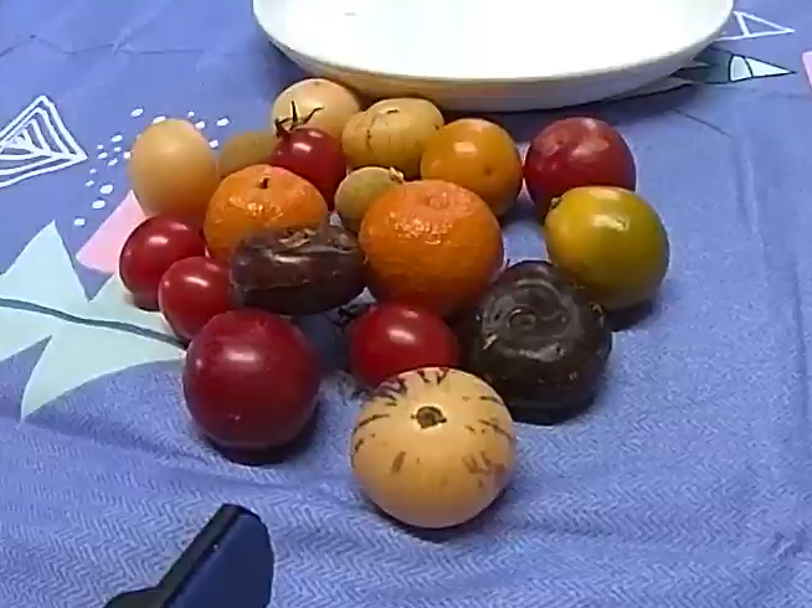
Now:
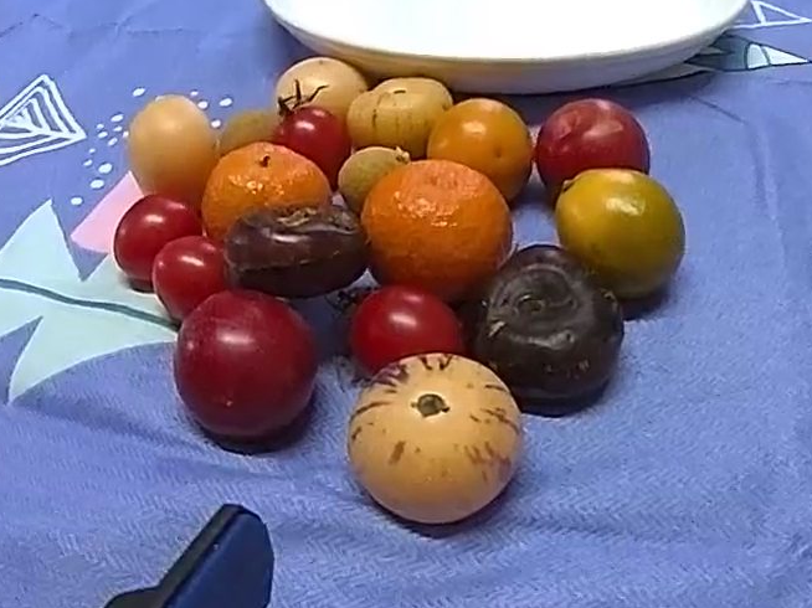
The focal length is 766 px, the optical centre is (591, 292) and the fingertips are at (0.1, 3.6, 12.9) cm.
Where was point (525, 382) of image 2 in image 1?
[518, 393]
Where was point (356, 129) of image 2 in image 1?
[351, 149]
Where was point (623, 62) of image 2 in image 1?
[609, 79]
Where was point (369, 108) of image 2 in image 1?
[363, 129]
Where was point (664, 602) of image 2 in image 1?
[653, 600]
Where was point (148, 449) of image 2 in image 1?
[152, 460]
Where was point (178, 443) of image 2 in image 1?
[182, 455]
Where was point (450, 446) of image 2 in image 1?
[448, 456]
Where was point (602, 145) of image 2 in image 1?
[589, 162]
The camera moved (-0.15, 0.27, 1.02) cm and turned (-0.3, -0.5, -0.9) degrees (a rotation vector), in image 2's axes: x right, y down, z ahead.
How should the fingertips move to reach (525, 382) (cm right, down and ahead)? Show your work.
In image 1: (518, 393)
Lens distortion: small
Without the rotation = (518, 393) rotated by (0.3, 0.5, 0.9) degrees = (523, 388)
Disparity in y = 388 - 382 = 6 px, too small to triangulate
Estimated depth ≈ 20.6 cm
Right of the camera = (x - centre x) × depth / focal length = (525 - 591) × 20.6 / 766 = -1.8 cm
Down from the camera = (y - centre y) × depth / focal length = (382 - 292) × 20.6 / 766 = 2.4 cm
Offset = (right, down, depth) - fingertips = (-1.8, 2.4, 20.6) - (0.1, 3.6, 12.9) = (-1.9, -1.2, 7.7) cm
If I closed now, would that point be between the fingertips? no
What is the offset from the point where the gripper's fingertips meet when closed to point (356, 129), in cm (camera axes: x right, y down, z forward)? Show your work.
In image 1: (351, 149)
Lens distortion: small
Without the rotation = (351, 149) rotated by (0.3, 0.5, 0.9) degrees = (360, 142)
Disparity in y = 142 - 129 = 13 px
Pixels from centre = 142 - 292 = -150 px
Depth = (focal length × move down - pixels from centre × move ahead) / disparity = (766 × 0.27 - (-150) × 1.02) / 13 = (206.82 - (-153)) / 13 = 359.82 / 13 = 27.7 cm
Right of the camera ≈ -8.9 cm
Down from the camera ≈ -6.2 cm
Offset = (right, down, depth) - fingertips = (-8.9, -6.2, 27.7) - (0.1, 3.6, 12.9) = (-9.0, -9.8, 14.8) cm
If I closed now, would that point be between the fingertips? no
